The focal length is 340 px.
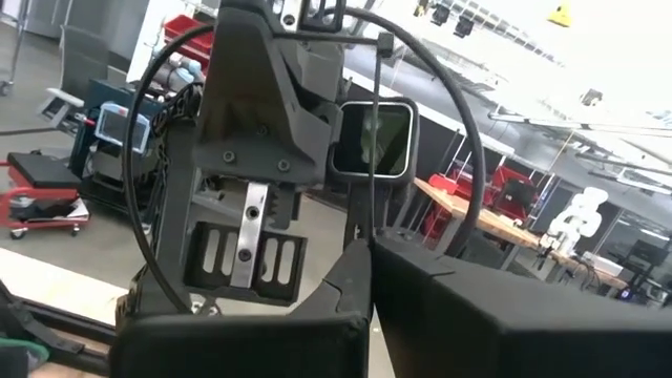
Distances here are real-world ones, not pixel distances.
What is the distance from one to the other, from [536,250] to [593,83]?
2391 mm

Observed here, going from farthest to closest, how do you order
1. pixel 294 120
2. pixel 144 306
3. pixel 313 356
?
1. pixel 144 306
2. pixel 294 120
3. pixel 313 356

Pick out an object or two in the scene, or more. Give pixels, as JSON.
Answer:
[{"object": "strip", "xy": [374, 223]}]

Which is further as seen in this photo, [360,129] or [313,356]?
[360,129]

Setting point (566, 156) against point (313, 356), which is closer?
point (313, 356)

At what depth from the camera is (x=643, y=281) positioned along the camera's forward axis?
429.3cm

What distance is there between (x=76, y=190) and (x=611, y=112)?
213.36 inches

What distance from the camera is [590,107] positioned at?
4.124m

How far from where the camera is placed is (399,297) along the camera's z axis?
0.083 m

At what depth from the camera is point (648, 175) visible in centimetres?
432.6

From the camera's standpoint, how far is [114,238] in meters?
2.095

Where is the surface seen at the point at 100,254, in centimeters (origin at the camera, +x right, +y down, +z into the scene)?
(-135.2, 36.0, 191.6)

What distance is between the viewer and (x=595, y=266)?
2835 mm

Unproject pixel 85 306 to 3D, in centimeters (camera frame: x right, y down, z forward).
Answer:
(-42.9, 19.5, 57.2)

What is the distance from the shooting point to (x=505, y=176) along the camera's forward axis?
13.901 feet

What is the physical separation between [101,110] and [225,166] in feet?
7.769

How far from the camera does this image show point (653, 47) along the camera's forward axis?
3.173m

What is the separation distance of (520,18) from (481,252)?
8.043ft
